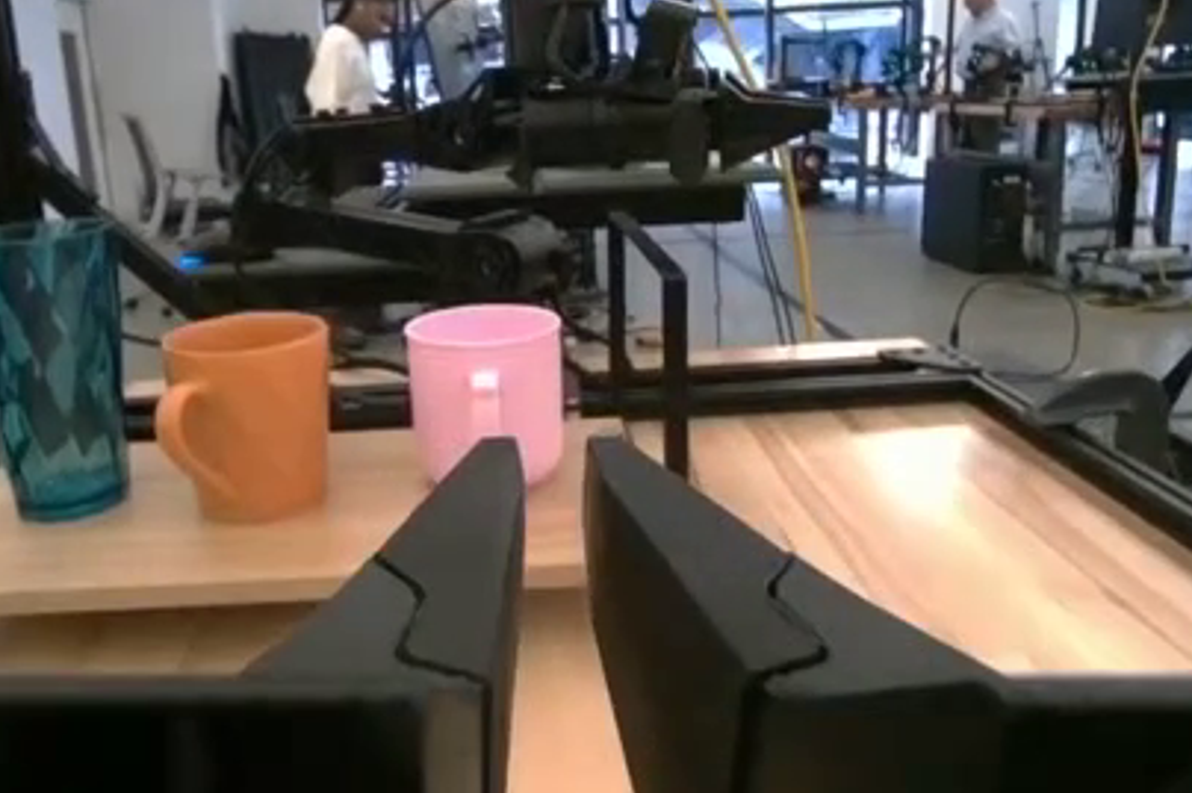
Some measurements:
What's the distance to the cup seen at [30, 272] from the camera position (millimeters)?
491 millimeters

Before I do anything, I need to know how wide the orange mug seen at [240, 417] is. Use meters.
0.089 meters

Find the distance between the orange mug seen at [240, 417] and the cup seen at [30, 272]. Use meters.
0.133 meters

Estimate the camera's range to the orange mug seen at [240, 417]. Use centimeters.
48.3 centimeters

